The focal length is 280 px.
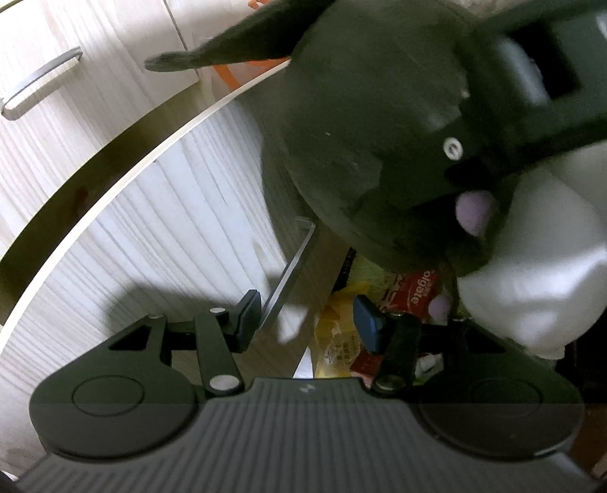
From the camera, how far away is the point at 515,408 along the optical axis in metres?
0.046

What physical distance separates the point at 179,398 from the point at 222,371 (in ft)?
0.051

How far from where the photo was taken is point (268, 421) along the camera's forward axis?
51 millimetres

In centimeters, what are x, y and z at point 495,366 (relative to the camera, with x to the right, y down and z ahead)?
(5.3, 3.3, 6.2)

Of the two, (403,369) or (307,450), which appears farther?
(403,369)

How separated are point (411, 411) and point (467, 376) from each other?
0.020 metres

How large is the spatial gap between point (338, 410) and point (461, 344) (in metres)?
0.045

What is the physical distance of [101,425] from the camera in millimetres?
41

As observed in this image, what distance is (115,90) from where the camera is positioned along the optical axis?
0.200 m

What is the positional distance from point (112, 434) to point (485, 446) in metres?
0.078

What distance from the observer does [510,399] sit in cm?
5.0

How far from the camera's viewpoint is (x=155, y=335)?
8.2 centimetres

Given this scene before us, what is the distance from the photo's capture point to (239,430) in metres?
0.048

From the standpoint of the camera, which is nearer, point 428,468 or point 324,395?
point 428,468

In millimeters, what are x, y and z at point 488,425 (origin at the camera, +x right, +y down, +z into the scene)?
(41, 39, 44)

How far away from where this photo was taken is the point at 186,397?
0.182 ft

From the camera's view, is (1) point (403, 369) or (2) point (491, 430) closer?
(2) point (491, 430)

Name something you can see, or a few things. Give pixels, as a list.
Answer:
- red toothpaste box [417, 292]
- yellow packet [338, 341]
- plush toy [360, 133]
